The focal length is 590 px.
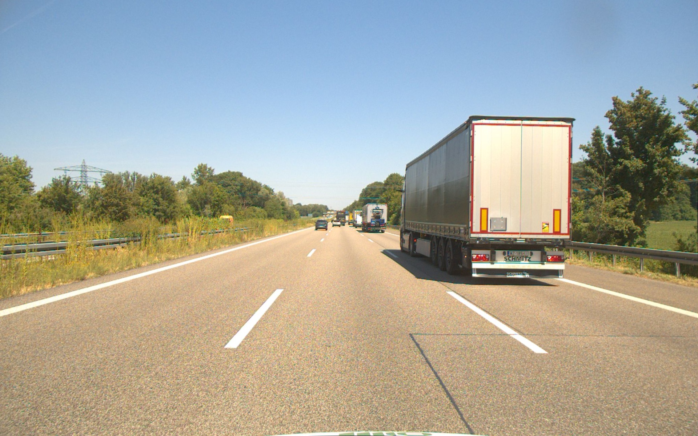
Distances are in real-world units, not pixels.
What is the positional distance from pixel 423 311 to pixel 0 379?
21.3ft

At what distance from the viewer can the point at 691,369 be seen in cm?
635

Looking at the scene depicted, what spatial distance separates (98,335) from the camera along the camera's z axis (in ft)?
25.4

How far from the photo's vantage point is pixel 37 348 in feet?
22.8

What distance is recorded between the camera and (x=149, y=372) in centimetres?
598

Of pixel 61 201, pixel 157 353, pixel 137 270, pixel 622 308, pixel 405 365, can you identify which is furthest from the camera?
pixel 61 201

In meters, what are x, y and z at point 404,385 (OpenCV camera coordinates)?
(0.47, 1.54, 5.56)

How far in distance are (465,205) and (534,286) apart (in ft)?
9.67

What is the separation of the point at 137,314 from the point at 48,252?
300 inches

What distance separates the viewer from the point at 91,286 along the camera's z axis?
13.2m

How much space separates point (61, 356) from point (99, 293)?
575cm

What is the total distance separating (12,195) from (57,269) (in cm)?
5487

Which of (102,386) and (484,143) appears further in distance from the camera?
(484,143)

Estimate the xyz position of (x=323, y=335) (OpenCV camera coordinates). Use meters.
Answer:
(-0.42, 1.56, 7.91)

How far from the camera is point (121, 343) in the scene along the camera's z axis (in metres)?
7.38

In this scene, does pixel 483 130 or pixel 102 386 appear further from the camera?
pixel 483 130

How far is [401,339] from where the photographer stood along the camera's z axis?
7777 millimetres

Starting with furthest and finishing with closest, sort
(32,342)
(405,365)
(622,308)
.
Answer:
(622,308) > (32,342) > (405,365)

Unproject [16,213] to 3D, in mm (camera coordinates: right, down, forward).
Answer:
(-33847, -90, 58791)

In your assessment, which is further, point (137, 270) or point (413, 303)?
point (137, 270)

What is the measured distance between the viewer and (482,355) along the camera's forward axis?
22.9ft

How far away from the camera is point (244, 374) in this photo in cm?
604

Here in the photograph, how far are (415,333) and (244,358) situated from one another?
8.55 feet
